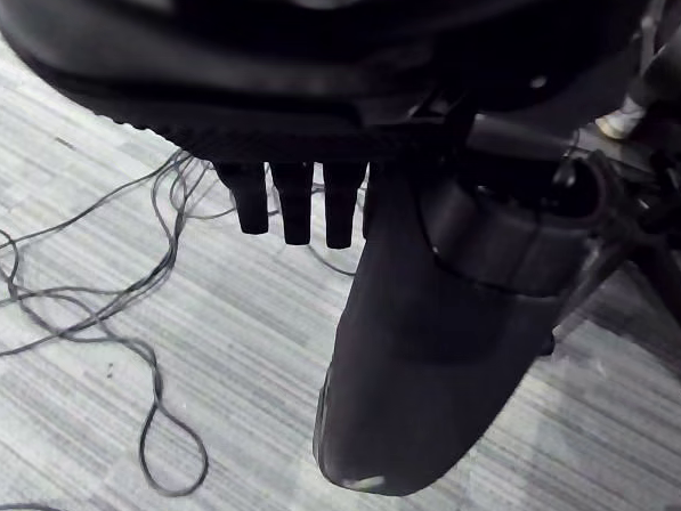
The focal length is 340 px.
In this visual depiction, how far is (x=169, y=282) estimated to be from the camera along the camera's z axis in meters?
0.657

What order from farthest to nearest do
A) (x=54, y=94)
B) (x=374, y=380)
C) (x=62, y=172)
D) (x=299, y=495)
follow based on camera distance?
(x=54, y=94) → (x=62, y=172) → (x=299, y=495) → (x=374, y=380)

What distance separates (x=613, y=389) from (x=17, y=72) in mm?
1556

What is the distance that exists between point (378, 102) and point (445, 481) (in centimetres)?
63.5

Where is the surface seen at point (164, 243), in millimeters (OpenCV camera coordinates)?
(-350, -23, 697)

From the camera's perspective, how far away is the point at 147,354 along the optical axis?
588 millimetres

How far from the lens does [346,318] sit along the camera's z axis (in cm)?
8.3

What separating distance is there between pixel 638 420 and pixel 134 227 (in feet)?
3.423

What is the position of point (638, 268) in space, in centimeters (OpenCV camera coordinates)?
(70.5, 3.1, 80.0)

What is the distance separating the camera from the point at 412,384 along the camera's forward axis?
71 mm

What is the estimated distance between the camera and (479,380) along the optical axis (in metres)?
0.063

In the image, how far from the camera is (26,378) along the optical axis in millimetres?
550

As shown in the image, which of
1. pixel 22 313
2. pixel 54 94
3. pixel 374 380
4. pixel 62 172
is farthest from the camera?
pixel 54 94

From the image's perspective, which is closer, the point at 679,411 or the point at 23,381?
the point at 23,381

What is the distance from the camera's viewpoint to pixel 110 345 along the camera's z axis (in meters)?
0.589

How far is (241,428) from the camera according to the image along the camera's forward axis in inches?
21.37

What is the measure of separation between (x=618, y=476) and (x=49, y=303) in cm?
103.1

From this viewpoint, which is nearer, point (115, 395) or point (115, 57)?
point (115, 57)

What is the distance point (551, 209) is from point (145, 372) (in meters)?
0.662

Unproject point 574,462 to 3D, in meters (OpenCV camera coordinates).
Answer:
(0.402, 0.356, 0.573)

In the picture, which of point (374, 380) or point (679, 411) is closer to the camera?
point (374, 380)

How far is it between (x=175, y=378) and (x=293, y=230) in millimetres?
527

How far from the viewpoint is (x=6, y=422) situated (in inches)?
20.27
